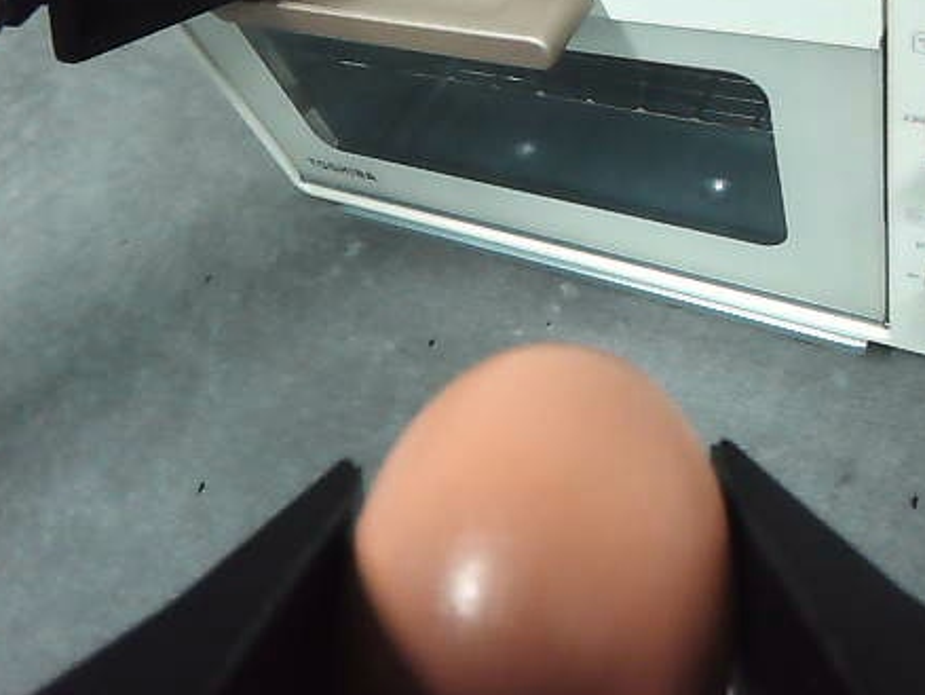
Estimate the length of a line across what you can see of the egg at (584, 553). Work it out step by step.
Actual size ~ 3.8 cm
Edges: (353, 553), (727, 553)
Size in the image = 727 - 353 = 374 px
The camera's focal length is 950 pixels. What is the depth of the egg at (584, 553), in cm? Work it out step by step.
Depth = focal length * actual size / size in the image = 950 * 3.8 / 374 = 9.7 cm
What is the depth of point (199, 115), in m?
0.605
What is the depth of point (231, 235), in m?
0.531
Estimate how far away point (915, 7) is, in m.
0.223
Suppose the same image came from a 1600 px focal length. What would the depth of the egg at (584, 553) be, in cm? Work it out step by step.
Depth = focal length * actual size / size in the image = 1600 * 3.8 / 374 = 16.3 cm
